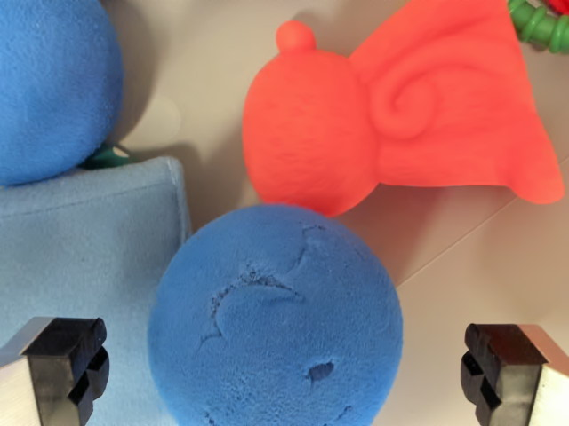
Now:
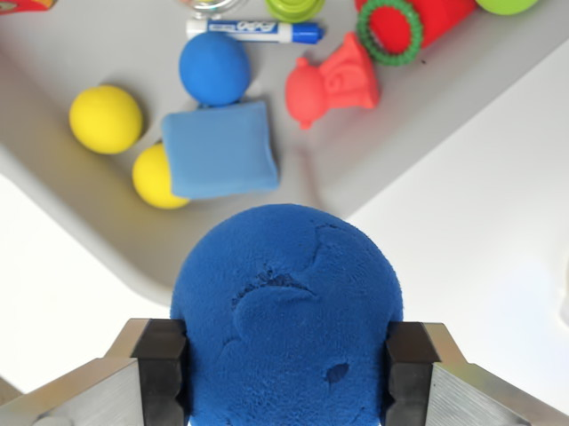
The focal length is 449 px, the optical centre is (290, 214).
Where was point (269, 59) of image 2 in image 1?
[200, 31]
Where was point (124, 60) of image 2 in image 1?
out of view
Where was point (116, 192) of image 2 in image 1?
out of view
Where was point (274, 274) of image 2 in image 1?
moved
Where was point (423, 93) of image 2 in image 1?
out of view
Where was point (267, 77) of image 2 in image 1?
[195, 86]
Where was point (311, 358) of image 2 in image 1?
moved
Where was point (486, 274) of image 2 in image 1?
out of view
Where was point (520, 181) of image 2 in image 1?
out of view
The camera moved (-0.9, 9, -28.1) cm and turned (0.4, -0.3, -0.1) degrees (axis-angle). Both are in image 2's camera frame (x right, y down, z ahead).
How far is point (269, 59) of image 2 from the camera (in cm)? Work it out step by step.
Same point in image 1: (200, 31)
Lens distortion: small
Corrected for the turn = (200, 31) rotated by (-0.4, 0.3, 0.1) degrees = (203, 35)
Shift in x = 203 - 269 = -66 px
Pixels from centre = 203 - 290 = -87 px
Depth = (focal length * move right - pixels from centre * move ahead) / shift = (449 * (-0.9) - (-87) * (-28.1)) / (-66) = (-404.1 - 2444.7) / (-66) = -2848.8 / (-66) = 43.2 cm
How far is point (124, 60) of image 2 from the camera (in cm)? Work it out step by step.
Same point in image 1: out of view, so can't triangulate
Estimated depth ≈ 42.9 cm
